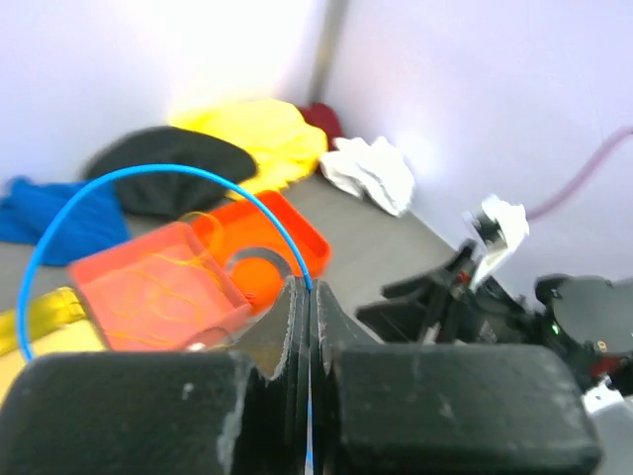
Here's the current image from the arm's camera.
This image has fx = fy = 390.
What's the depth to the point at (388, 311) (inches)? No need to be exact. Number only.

15

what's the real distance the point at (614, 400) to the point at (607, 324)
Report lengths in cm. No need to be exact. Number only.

30

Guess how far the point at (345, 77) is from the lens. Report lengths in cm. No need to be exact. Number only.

92

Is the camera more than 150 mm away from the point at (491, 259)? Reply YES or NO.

YES

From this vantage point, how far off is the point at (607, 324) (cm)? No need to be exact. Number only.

25

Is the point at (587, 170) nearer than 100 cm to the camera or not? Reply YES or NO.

YES

